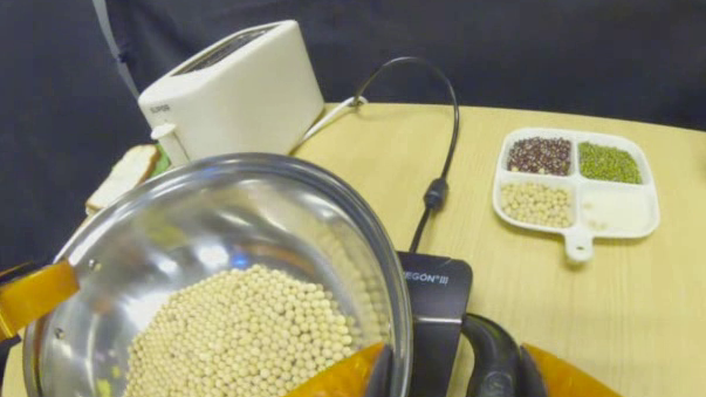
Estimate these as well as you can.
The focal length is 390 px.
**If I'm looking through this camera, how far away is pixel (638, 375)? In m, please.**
0.170m

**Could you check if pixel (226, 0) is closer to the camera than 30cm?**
no

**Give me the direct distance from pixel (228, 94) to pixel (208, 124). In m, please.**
0.038m

